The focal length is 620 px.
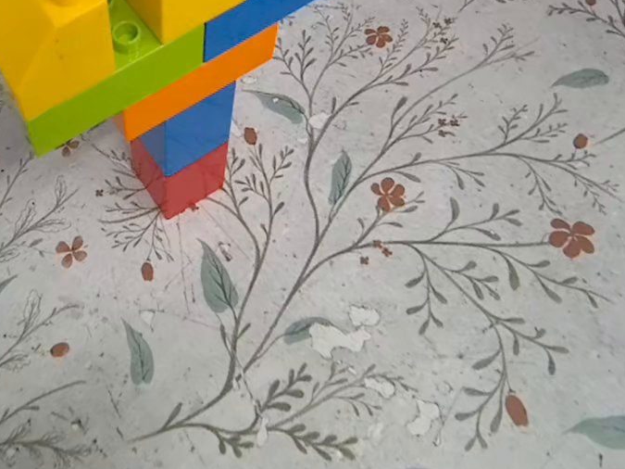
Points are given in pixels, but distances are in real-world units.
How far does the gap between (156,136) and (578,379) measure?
0.18m

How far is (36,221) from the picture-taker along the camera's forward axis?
0.872 ft

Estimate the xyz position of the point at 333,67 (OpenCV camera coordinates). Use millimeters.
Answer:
(8, -79, 324)

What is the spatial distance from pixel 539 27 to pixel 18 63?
0.944 ft

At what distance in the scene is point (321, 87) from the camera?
318mm

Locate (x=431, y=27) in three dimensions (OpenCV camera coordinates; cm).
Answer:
(5.7, -10.1, 34.3)

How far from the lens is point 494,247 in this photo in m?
0.30

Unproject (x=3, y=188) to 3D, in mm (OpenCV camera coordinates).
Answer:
(-145, -18, 268)

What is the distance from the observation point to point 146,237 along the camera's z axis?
272 millimetres

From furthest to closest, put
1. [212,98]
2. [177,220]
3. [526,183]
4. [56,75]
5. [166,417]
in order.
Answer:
[526,183]
[177,220]
[166,417]
[212,98]
[56,75]

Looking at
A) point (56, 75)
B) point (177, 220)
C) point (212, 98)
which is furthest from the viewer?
point (177, 220)

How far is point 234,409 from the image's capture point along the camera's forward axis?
252 mm

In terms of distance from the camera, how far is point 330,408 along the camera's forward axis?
0.26 m

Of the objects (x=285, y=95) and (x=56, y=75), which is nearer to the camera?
(x=56, y=75)

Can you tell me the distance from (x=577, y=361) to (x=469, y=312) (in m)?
0.04

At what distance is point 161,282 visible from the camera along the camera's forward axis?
265 millimetres

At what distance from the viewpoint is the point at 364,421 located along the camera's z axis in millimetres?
260

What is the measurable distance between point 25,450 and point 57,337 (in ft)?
0.14

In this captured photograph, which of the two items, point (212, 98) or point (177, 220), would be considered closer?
point (212, 98)

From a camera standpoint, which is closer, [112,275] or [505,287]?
[112,275]

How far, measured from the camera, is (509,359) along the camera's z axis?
28.0 centimetres

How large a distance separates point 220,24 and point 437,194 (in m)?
0.16
